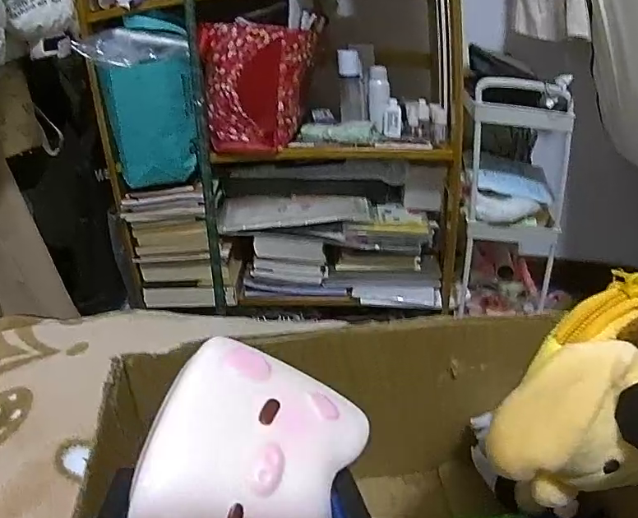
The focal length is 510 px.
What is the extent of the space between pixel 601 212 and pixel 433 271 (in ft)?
1.84

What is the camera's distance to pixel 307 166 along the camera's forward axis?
3.339 ft

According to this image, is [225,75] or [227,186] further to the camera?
[227,186]

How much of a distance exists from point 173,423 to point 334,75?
100.4cm

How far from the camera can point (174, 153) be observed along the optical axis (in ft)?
2.98

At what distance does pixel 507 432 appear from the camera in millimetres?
130

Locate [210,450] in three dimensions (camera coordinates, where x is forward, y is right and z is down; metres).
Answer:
(0.095, -0.021, 0.038)

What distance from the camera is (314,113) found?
1.04 m

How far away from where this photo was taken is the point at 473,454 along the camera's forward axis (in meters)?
0.26

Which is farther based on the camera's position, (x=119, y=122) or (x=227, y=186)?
(x=227, y=186)

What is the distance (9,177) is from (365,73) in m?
0.73

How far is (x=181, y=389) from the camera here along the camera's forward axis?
0.10 m

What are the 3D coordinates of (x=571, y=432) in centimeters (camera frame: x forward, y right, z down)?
(12.2, 7.2, 4.4)

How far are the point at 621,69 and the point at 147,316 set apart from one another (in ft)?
3.01

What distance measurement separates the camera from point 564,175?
0.86 meters

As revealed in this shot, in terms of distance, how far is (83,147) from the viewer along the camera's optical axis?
101.6 centimetres

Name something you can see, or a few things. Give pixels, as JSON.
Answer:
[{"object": "box", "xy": [157, 382]}]

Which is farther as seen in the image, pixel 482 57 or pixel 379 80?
pixel 379 80
